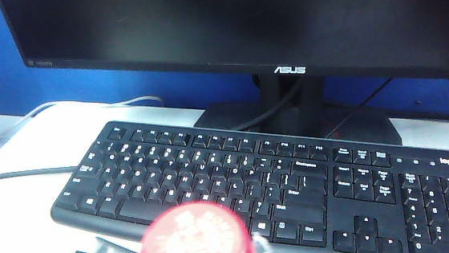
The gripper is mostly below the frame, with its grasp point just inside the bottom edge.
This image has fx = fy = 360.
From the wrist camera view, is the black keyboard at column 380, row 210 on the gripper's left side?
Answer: No
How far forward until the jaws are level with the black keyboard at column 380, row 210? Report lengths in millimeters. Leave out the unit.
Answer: 188
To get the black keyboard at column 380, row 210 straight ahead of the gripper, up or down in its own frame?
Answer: down
